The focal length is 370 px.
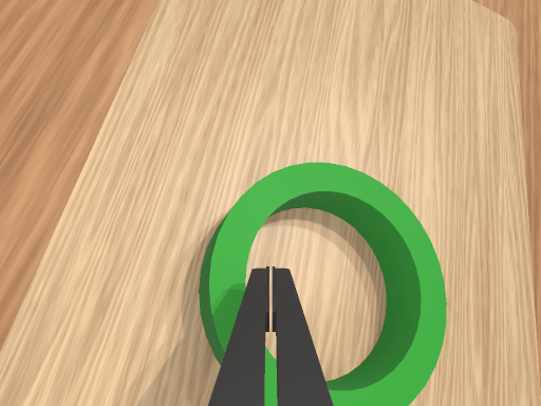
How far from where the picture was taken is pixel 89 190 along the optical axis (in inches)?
5.85

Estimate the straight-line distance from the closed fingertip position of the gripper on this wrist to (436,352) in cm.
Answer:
8.0

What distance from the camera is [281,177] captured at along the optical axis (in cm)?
15.1

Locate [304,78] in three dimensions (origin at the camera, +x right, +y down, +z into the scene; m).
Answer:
(0.019, -0.068, 0.203)

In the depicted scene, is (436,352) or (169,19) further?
(169,19)

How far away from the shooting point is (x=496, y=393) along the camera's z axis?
0.593 ft

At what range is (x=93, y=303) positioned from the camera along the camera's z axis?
0.137 meters

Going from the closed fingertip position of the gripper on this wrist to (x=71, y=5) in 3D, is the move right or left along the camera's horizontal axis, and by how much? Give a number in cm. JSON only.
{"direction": "left", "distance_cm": 9.2}

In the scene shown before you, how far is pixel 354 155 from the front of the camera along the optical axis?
0.648ft

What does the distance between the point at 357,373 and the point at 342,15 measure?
200 millimetres

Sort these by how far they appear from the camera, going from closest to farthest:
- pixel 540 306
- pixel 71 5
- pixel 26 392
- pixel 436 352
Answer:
pixel 26 392 < pixel 436 352 < pixel 71 5 < pixel 540 306

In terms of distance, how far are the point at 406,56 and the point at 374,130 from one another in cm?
6.5

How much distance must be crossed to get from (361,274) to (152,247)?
9.6 cm

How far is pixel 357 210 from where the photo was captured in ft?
0.558

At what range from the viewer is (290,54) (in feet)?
0.671

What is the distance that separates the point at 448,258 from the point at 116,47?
19.6 cm

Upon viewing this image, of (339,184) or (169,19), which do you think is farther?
(169,19)

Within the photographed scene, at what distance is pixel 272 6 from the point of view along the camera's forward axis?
0.211 metres

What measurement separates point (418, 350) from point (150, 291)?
10.8 cm

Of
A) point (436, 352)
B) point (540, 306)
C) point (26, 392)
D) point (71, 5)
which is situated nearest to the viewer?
point (26, 392)

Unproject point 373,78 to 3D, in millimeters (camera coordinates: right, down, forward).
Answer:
(61, -73, 220)

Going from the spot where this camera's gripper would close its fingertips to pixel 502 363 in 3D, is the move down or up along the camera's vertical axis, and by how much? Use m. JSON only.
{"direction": "down", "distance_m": 0.056}

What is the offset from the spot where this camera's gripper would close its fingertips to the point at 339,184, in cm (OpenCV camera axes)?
(3.0, -3.2, 3.5)

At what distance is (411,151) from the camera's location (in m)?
0.212

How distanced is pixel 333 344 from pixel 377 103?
0.441ft

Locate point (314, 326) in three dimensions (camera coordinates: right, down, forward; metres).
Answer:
(0.019, 0.053, 0.162)
